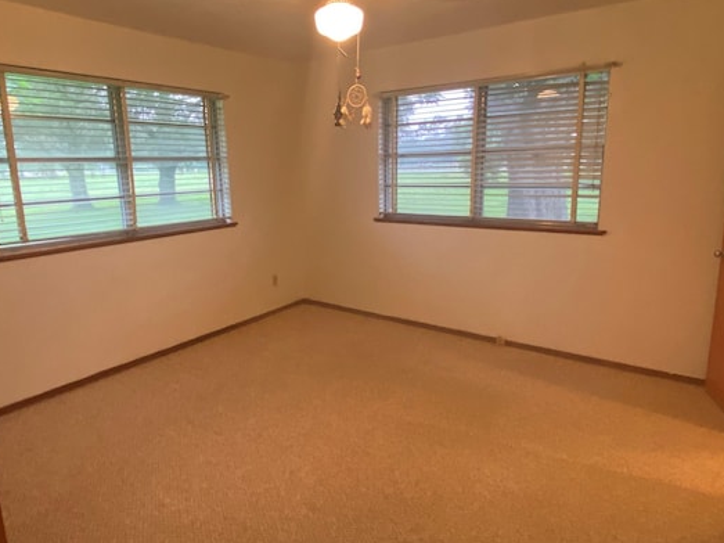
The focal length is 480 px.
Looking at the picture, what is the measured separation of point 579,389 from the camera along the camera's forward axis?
3156 millimetres

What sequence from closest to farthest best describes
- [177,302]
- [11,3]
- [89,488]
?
[89,488], [11,3], [177,302]

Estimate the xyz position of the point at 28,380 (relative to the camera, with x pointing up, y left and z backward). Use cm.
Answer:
(-69, 211, -292)

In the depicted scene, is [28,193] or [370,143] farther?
[370,143]

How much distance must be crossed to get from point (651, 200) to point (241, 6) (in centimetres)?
283

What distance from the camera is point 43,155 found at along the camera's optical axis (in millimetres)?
2857

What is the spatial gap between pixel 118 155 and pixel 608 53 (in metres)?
3.36

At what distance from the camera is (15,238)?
281 centimetres

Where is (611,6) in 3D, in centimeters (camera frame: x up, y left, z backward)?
(166, -156, -304)

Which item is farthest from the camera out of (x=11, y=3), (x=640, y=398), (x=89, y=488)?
(x=640, y=398)

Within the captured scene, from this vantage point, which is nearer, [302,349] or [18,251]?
[18,251]

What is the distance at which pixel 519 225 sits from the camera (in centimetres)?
367

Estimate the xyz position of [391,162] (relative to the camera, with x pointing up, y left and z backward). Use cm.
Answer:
(97, -25, -423)

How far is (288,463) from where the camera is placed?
2.38 m

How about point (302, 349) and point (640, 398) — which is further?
point (302, 349)

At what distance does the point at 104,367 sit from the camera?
3.33m

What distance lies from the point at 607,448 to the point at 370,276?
2.48 metres

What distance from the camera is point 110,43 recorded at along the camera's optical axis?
120 inches

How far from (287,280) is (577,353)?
8.81 feet

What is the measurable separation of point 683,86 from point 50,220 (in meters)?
4.01

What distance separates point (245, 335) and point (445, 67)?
9.04 ft

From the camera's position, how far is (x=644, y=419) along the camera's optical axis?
9.24ft

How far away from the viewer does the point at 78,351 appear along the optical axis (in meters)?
3.16
